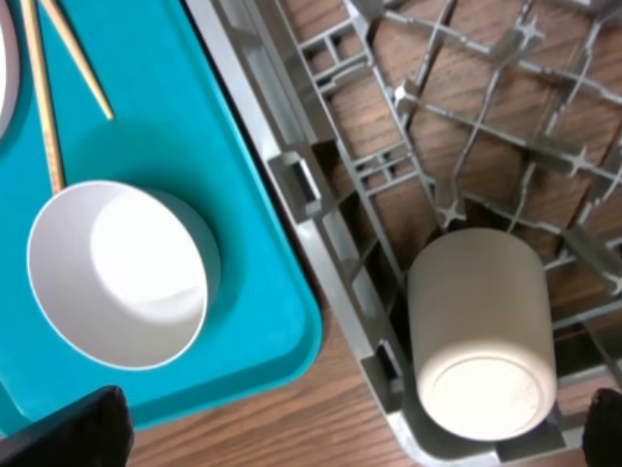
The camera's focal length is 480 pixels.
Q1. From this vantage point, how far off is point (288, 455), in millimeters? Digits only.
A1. 362

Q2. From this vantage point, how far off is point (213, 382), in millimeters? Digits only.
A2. 356

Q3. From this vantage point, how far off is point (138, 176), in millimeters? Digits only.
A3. 330

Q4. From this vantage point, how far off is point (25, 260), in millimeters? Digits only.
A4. 375

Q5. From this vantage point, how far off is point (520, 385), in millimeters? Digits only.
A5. 179

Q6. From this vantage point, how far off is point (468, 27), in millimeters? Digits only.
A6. 253

